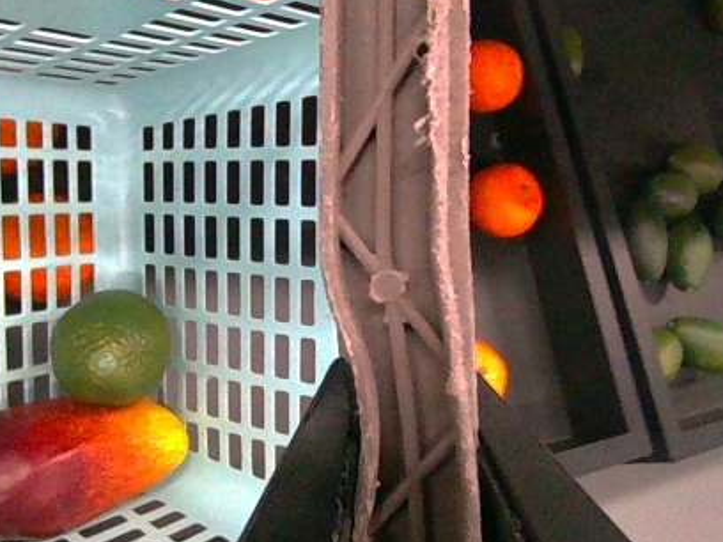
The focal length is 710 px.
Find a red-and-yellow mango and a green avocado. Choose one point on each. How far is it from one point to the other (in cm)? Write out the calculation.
Red-and-yellow mango: pixel (52, 464), depth ≈ 30.2 cm
Green avocado: pixel (108, 346), depth ≈ 32.6 cm
Gap in the image plane ≈ 5.1 cm
Depth gap = 32.6 - 30.2 = 2.4 cm
Total distance = √(gap in the image plane² + depth gap²) = √(5.1² + 2.4²) = 5.6 cm
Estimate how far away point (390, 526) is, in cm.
7.5
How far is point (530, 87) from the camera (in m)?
0.716
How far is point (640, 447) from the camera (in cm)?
65.7
